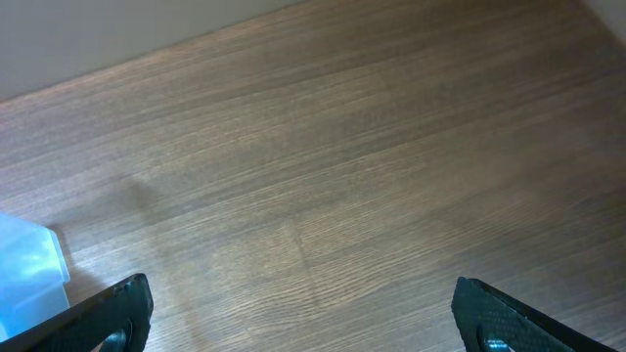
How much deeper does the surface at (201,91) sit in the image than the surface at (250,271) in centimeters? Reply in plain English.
From the camera, the surface at (201,91) is more distant than the surface at (250,271) by 8 cm.
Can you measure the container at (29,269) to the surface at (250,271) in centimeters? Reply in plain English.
A string stretched from the container at (29,269) to the surface at (250,271) would measure 21 cm.
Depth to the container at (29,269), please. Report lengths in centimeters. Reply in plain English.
From the viewpoint of this photo, the container at (29,269) is 31 cm away.
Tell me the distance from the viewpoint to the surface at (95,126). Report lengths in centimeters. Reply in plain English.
The camera sees the surface at (95,126) at a depth of 39 cm.
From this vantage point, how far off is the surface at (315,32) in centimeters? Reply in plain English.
The surface at (315,32) sits 43 cm from the camera.
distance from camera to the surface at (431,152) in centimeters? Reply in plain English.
The depth at the surface at (431,152) is 37 cm.
